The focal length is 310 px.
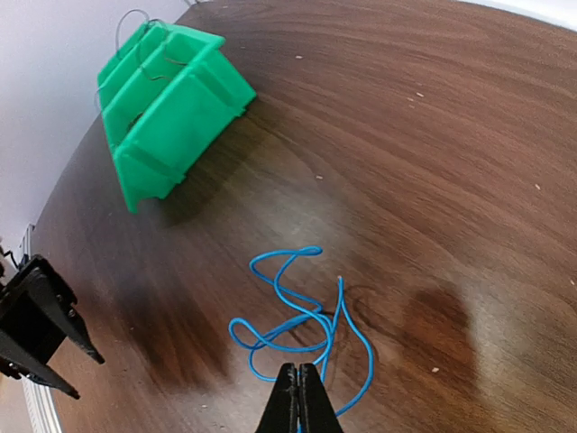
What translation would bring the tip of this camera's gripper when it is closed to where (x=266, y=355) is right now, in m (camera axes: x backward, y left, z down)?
(-0.095, 0.019, 0.038)

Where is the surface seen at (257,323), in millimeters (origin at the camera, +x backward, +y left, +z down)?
(-199, 24, 74)

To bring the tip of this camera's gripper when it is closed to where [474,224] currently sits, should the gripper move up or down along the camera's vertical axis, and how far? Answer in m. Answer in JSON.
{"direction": "up", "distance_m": 0.049}

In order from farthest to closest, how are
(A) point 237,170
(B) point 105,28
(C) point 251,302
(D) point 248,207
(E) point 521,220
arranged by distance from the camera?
(B) point 105,28 → (A) point 237,170 → (D) point 248,207 → (C) point 251,302 → (E) point 521,220

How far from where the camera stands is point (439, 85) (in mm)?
201

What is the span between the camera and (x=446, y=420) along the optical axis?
123mm

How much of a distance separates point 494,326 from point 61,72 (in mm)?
834

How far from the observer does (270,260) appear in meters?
0.214

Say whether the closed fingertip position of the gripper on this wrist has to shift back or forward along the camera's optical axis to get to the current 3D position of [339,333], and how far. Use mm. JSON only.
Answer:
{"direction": "forward", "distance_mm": 79}

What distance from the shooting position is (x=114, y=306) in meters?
0.284

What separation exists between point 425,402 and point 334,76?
259 millimetres

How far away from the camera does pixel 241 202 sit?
249mm

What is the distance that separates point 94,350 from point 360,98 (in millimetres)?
273

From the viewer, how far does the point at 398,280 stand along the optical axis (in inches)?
6.58

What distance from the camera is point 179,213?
282 mm

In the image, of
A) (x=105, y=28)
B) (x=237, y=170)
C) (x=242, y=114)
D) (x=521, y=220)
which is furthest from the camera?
(x=105, y=28)

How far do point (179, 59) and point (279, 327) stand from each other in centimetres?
32.0

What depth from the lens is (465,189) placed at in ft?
0.546

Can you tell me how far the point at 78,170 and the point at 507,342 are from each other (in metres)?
0.679

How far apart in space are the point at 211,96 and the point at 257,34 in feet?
0.539

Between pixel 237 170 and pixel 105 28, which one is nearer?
pixel 237 170

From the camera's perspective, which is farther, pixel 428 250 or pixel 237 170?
pixel 237 170

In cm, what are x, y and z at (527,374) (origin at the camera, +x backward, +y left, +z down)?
(-11.1, -12.2, 8.3)

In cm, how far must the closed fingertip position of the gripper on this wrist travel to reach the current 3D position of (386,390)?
8.4

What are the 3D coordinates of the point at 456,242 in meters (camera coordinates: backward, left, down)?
(-0.158, -0.094, 0.016)

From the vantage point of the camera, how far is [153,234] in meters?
0.291

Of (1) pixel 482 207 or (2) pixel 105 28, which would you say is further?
(2) pixel 105 28
